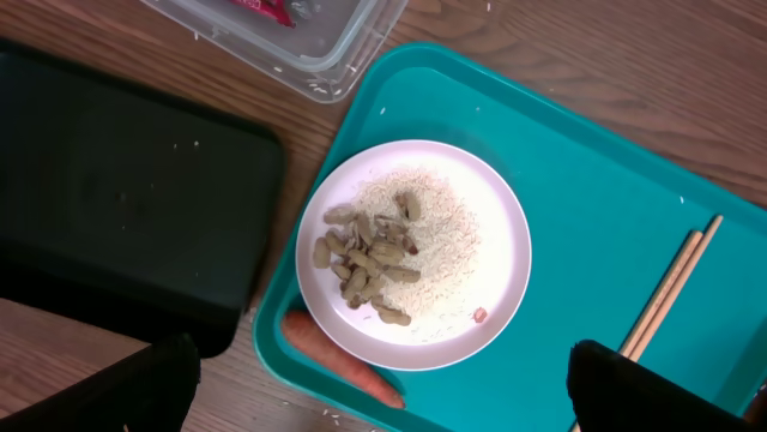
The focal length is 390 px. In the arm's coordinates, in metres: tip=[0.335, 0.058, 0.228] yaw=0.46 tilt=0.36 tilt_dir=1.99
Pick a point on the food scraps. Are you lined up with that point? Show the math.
Food scraps: pixel (366, 264)
Spot straight below the gripper: (378, 233)
Offset right in the picture ≈ -0.010 m
Offset up in the picture ≈ -0.024 m
Picture right, in the arm's axes = (cos(yaw), sin(yaw)) = (cos(0.46), sin(0.46)) = (0.896, 0.444)
Picture up, in the arm's axes = (-sin(yaw), cos(yaw)) = (-0.444, 0.896)
Move = offset right × picture right + offset up × picture up = -0.010 × (0.896, 0.444) + (-0.024) × (-0.444, 0.896) = (0.002, -0.026) m
Goal = tip + move = (0.335, 0.058) + (0.002, -0.026) = (0.337, 0.032) m
Length of the move = √(0.002² + (-0.026)²) = 0.026 m
Lined up (within 0.02 m)? 0.026 ≥ 0.02, so no
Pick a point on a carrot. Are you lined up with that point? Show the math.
Carrot: pixel (342, 361)
Spot straight below the gripper: (378, 233)
Offset right in the picture ≈ -0.029 m
Offset up in the picture ≈ -0.105 m
Picture right, in the arm's axes = (cos(yaw), sin(yaw)) = (cos(0.46), sin(0.46)) = (0.896, 0.444)
Picture up, in the arm's axes = (-sin(yaw), cos(yaw)) = (-0.444, 0.896)
Move = offset right × picture right + offset up × picture up = -0.029 × (0.896, 0.444) + (-0.105) × (-0.444, 0.896) = (0.021, -0.107) m
Goal = tip + move = (0.335, 0.058) + (0.021, -0.107) = (0.356, -0.049) m
Length of the move = √(0.021² + (-0.107)²) = 0.109 m
Lined up (within 0.02 m)? 0.109 ≥ 0.02, so no
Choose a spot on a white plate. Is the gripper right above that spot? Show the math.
White plate: pixel (503, 282)
Spot straight below the gripper: (378, 233)
Offset right in the picture ≈ 0.104 m
Offset up in the picture ≈ -0.040 m
Picture right, in the arm's axes = (cos(yaw), sin(yaw)) = (cos(0.46), sin(0.46)) = (0.896, 0.444)
Picture up, in the arm's axes = (-sin(yaw), cos(yaw)) = (-0.444, 0.896)
Move = offset right × picture right + offset up × picture up = 0.104 × (0.896, 0.444) + (-0.040) × (-0.444, 0.896) = (0.111, 0.010) m
Goal = tip + move = (0.335, 0.058) + (0.111, 0.010) = (0.446, 0.068) m
Length of the move = √(0.111² + 0.010²) = 0.111 m
Lined up (within 0.02 m)? 0.111 ≥ 0.02, so no
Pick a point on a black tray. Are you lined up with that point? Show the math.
Black tray: pixel (121, 204)
Spot straight below the gripper: (378, 233)
Offset right in the picture ≈ -0.214 m
Offset up in the picture ≈ 0.019 m
Picture right, in the arm's axes = (cos(yaw), sin(yaw)) = (cos(0.46), sin(0.46)) = (0.896, 0.444)
Picture up, in the arm's axes = (-sin(yaw), cos(yaw)) = (-0.444, 0.896)
Move = offset right × picture right + offset up × picture up = -0.214 × (0.896, 0.444) + 0.019 × (-0.444, 0.896) = (-0.200, -0.078) m
Goal = tip + move = (0.335, 0.058) + (-0.200, -0.078) = (0.135, -0.020) m
Length of the move = √((-0.200)² + (-0.078)²) = 0.215 m
Lined up (within 0.02 m)? 0.215 ≥ 0.02, so no
